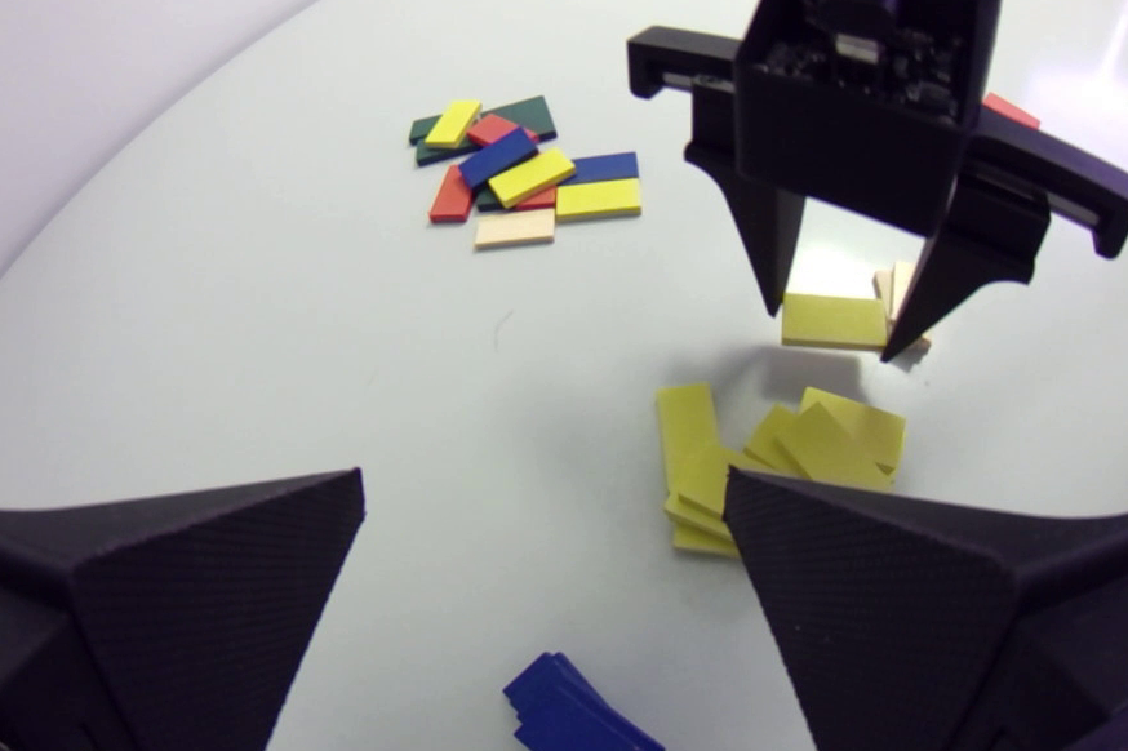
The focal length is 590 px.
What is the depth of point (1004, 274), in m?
0.121
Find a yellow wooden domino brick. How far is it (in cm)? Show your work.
Location: (540, 173)
Endpoints: (495, 195), (566, 158)
Size in the image = √((566 − 495)² + (195 − 158)²) = 80 px
Real size ≈ 4.2 cm
Depth = focal length × real size / size in the image = 590 × 4.2 / 80 = 31.0 cm
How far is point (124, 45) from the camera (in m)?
0.475
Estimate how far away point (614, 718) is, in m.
0.144
